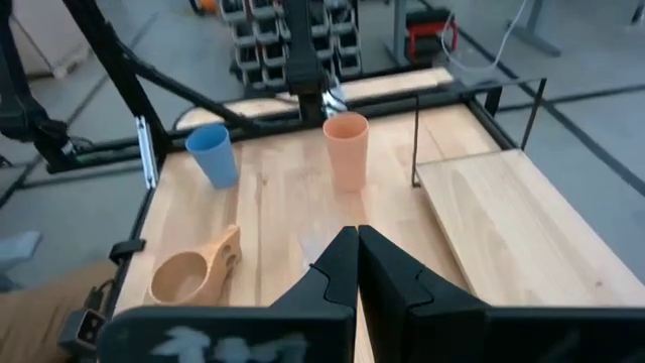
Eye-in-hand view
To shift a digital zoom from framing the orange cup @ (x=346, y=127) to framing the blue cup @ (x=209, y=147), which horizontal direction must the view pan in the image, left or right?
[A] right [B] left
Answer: B
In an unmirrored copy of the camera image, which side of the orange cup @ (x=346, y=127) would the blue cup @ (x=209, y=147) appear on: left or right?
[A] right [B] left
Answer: B
